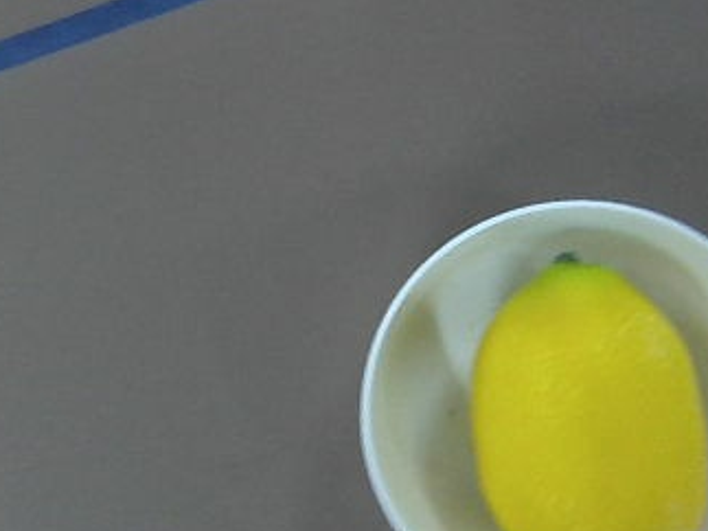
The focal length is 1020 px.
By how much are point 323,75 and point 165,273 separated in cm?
8.2

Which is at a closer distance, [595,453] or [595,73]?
[595,453]

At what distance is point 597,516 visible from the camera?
0.283 metres

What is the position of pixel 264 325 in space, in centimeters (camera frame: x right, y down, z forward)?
(-2.9, 2.0, 33.2)

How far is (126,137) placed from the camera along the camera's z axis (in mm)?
327

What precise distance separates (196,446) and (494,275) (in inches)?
4.34

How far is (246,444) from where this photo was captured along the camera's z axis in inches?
13.14

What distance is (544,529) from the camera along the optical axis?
28.8cm

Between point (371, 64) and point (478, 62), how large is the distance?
34 mm

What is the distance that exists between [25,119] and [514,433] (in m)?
0.181

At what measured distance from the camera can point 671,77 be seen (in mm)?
333

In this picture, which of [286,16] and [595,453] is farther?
[286,16]

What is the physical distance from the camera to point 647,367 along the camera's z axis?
0.283 metres

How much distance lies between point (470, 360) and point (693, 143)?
0.319ft

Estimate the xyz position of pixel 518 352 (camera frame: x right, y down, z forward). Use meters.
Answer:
(0.044, 0.024, 0.290)

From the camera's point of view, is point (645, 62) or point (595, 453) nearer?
point (595, 453)

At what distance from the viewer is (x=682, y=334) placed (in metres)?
0.320

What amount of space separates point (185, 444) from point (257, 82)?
121 millimetres

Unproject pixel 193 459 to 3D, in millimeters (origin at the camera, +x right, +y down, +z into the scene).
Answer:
(-52, 64, 333)

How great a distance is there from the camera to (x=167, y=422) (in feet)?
1.090

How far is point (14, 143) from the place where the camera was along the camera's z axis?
325mm
